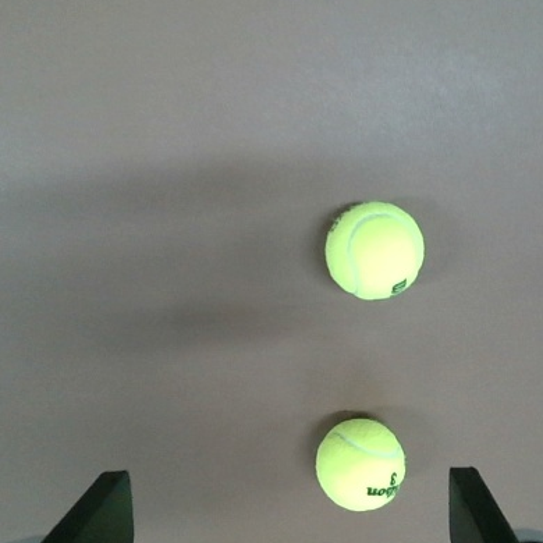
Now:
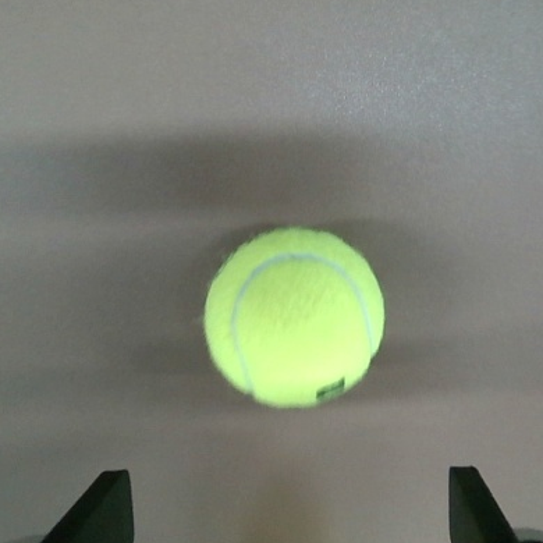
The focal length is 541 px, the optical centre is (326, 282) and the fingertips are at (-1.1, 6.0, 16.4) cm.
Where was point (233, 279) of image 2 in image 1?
[345, 228]
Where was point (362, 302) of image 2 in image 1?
[413, 239]
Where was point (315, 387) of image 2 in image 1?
[390, 285]
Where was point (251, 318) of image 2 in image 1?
[358, 249]
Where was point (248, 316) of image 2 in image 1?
[356, 248]
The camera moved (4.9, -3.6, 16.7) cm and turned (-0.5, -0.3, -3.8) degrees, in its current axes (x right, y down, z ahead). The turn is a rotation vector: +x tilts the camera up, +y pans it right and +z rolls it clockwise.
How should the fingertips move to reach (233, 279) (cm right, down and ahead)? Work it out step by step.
Match in image 1: (345, 228)
Lens distortion: small
Without the rotation = (345, 228) rotated by (0.5, 0.3, 3.8) degrees = (352, 225)
Disparity in x = 352 - 233 = 119 px
Pixels from centre = 352 - 326 = 26 px
Depth = (focal length × move right - pixels from centre × move ahead) / disparity = (541 × 4.9 - 26 × 16.7) / 119 = (2650.9 - 434.2) / 119 = 2216.7 / 119 = 18.6 cm
Right of the camera = (x - centre x) × depth / focal length = (233 - 326) × 18.6 / 541 = -3.2 cm
Down from the camera = (y - centre y) × depth / focal length = (279 - 282) × 18.6 / 541 = -0.1 cm
From the fingertips = (right, down, depth) - fingertips = (-3.2, -0.1, 18.6) - (-1.1, 6.0, 16.4) = (-2.1, -6.1, 2.2) cm
Between the fingers? no
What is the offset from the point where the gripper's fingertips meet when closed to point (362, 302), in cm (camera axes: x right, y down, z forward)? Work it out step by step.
Match in image 1: (413, 239)
Lens distortion: small
Without the rotation = (413, 239) rotated by (0.5, 0.3, 3.8) degrees = (419, 240)
Disparity in y = 240 - 302 = -62 px
Pixels from centre = 240 - 282 = -42 px
Depth = (focal length × move down - pixels from centre × move ahead) / disparity = (541 × (-3.6) - (-42) × 16.7) / (-62) = (-1947.6 - (-701.4)) / (-62) = -1246.2 / (-62) = 20.1 cm
Right of the camera = (x - centre x) × depth / focal length = (362 - 326) × 20.1 / 541 = 1.3 cm
Down from the camera = (y - centre y) × depth / focal length = (302 - 282) × 20.1 / 541 = 0.7 cm
From the fingertips = (right, down, depth) - fingertips = (1.3, 0.7, 20.1) - (-1.1, 6.0, 16.4) = (2.4, -5.3, 3.7) cm
Between the fingers? no
